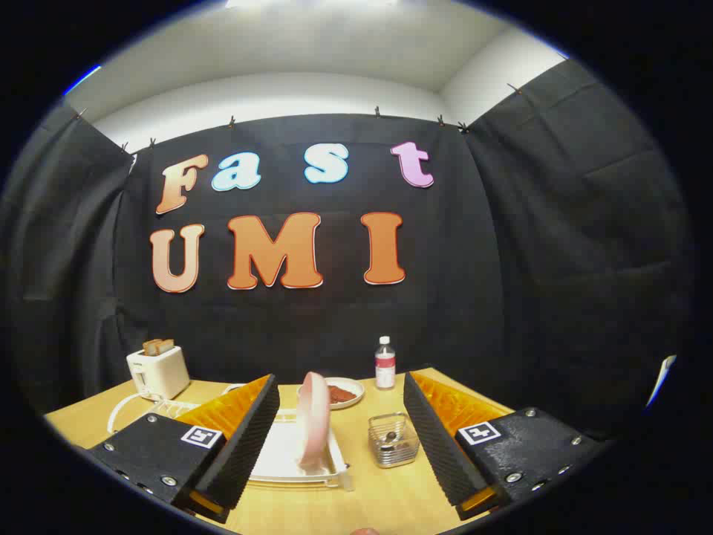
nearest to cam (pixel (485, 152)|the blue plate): Not found
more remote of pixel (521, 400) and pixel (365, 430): Pixel (521, 400)
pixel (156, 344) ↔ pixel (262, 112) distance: 51.1in
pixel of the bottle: (385, 362)
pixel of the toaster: (157, 371)
